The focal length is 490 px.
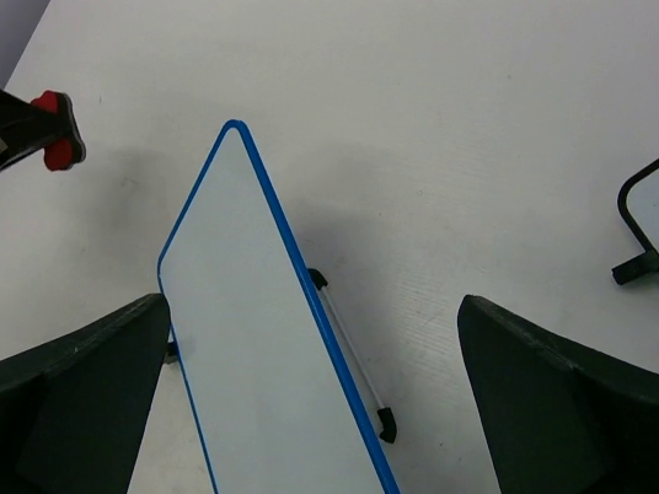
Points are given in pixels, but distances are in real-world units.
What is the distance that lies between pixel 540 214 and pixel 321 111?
0.226m

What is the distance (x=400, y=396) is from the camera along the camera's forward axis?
14.89 inches

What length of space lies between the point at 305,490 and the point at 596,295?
245 mm

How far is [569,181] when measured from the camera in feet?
1.263

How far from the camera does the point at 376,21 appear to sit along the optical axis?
1.607ft

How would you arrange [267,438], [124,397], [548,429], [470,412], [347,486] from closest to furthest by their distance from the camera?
1. [548,429]
2. [124,397]
3. [347,486]
4. [267,438]
5. [470,412]

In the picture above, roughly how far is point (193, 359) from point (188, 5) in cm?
44.2

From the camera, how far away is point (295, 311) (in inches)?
10.98

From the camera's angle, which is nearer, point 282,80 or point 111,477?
point 111,477

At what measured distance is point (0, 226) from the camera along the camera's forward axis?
0.582m

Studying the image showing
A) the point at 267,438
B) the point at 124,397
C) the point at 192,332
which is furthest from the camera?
the point at 192,332

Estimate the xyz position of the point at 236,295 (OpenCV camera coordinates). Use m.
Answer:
(-0.064, 0.033, 0.334)

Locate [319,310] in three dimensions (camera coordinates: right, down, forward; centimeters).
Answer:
(-0.6, 3.4, 26.1)

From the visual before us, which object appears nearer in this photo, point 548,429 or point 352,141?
point 548,429

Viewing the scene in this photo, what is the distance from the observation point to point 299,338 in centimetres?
27.8

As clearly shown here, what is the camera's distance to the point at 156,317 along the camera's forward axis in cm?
13.9

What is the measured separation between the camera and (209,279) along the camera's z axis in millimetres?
366

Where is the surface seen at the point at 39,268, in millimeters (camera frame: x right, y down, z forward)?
(-331, 25, 539)

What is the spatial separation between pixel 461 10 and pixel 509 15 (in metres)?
0.045

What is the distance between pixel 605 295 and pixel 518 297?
5.9 centimetres

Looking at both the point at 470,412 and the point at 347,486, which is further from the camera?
the point at 470,412

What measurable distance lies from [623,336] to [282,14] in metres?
0.456

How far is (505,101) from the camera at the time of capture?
0.421 m
